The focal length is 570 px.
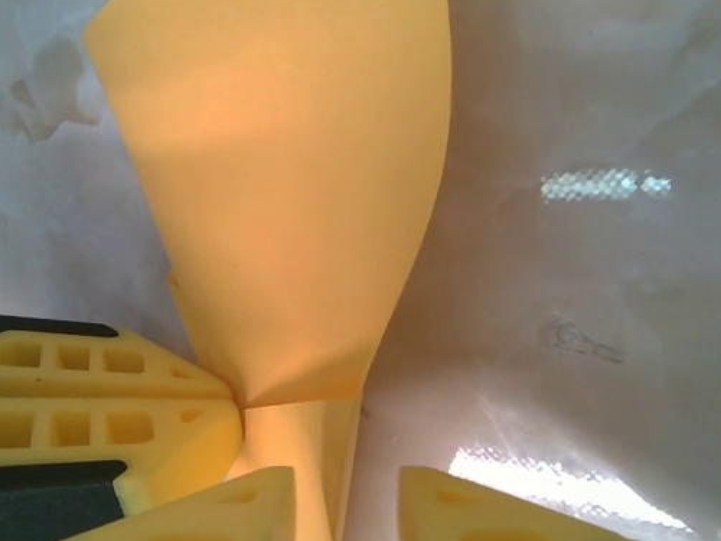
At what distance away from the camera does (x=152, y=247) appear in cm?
15.5

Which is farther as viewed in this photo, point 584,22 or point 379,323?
point 379,323

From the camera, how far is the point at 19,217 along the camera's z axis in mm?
187

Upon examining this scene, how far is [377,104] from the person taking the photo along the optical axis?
0.355 ft

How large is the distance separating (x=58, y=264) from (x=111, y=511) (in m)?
0.105

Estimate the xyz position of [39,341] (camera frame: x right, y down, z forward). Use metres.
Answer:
(-0.076, 0.017, 0.132)

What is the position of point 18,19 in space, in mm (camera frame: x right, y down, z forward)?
(-104, -76, 169)

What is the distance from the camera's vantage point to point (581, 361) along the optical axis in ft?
0.332

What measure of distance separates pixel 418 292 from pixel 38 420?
80 mm

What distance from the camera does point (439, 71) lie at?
103mm

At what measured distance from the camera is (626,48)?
90 millimetres

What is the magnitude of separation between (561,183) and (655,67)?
0.073 ft

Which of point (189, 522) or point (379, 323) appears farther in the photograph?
point (379, 323)

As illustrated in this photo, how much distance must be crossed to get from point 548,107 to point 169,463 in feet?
0.320

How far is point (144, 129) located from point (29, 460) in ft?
0.262

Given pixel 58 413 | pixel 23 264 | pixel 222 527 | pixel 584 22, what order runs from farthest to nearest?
pixel 23 264 → pixel 58 413 → pixel 584 22 → pixel 222 527

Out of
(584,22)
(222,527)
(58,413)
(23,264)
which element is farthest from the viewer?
(23,264)

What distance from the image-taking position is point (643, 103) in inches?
3.53

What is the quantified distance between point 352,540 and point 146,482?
0.055 metres

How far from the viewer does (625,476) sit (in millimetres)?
100

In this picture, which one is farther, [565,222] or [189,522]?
[565,222]

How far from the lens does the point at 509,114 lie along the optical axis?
0.100 m

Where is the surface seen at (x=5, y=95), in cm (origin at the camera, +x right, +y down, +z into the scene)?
(-11.5, -5.7, 18.0)
